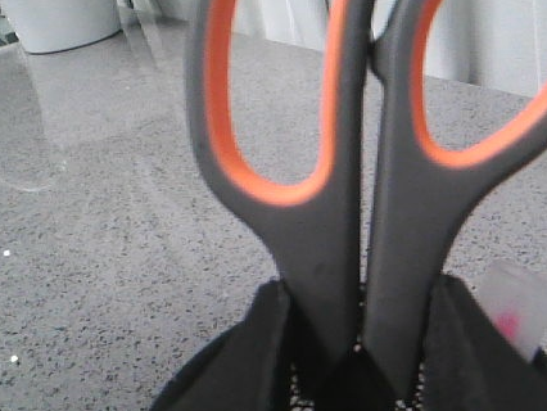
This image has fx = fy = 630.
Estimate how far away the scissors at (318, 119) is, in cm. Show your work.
Real span ~ 6.2 cm
Endpoints: (186, 73), (499, 182)
Span in pixels = sqrt((499 - 186)**2 + (182 - 73)**2) = 331 px
Depth = focal length * real span / span in pixels = 630 * 6.2 / 331 = 11.8 cm
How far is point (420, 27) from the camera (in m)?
0.122
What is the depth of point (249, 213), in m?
0.115
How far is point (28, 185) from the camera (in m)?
0.482
